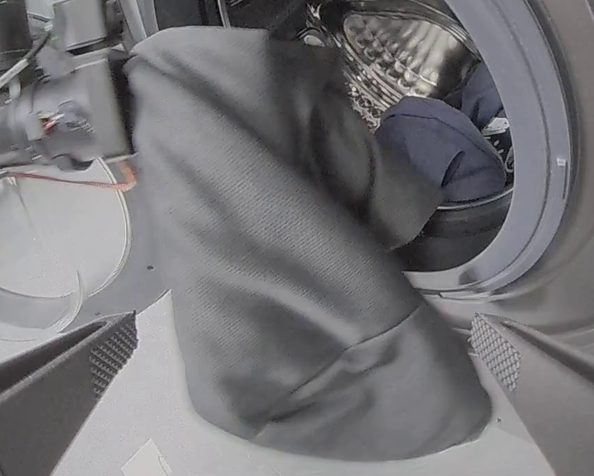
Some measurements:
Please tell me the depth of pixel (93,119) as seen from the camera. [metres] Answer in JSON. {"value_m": 0.152}
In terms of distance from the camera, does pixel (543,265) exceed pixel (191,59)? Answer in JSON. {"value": true}
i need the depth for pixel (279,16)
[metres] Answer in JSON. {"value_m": 0.436}
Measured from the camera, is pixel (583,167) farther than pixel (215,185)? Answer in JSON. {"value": false}
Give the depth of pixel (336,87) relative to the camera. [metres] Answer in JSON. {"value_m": 0.182}
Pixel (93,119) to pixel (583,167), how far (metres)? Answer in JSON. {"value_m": 0.209}
